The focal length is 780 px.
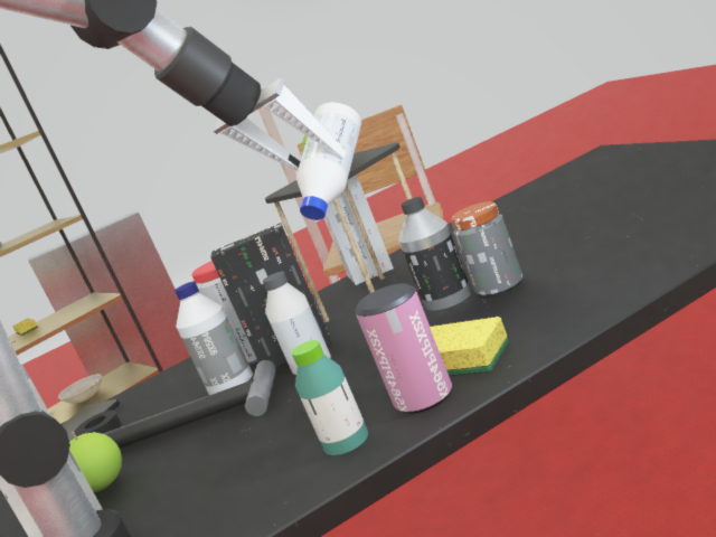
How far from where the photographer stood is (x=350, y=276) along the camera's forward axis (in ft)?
4.342

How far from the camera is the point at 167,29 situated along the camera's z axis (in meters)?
0.768

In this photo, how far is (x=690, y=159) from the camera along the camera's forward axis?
1255 mm

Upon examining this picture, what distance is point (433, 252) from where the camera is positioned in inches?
40.50

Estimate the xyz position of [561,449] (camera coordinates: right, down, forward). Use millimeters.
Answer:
(519, 461, 1996)

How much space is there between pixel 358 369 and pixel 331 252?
6.238 ft

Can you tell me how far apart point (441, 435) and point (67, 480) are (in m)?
0.356

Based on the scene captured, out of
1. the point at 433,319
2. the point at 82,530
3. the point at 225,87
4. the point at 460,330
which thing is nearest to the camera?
the point at 82,530

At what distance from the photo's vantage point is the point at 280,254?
1049mm

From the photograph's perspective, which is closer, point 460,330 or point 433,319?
point 460,330

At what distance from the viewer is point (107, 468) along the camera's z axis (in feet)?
2.957

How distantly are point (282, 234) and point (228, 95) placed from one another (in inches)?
10.68

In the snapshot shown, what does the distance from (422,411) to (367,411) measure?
75mm

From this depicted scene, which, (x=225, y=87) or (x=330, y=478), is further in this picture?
(x=225, y=87)

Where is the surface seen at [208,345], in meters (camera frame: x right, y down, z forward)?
(-0.200, 0.102, 1.045)

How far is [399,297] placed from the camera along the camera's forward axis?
77.9 centimetres

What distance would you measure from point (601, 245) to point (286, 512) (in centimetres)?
57.3

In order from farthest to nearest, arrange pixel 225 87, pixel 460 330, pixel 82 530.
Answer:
pixel 460 330 > pixel 225 87 > pixel 82 530

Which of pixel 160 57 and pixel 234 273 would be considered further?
pixel 234 273

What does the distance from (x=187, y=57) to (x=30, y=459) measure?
1.334 feet

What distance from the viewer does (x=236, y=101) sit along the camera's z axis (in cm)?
81.5

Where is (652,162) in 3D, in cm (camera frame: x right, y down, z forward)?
(49.7, -17.8, 131.6)

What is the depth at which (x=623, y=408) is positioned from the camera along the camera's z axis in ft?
6.753
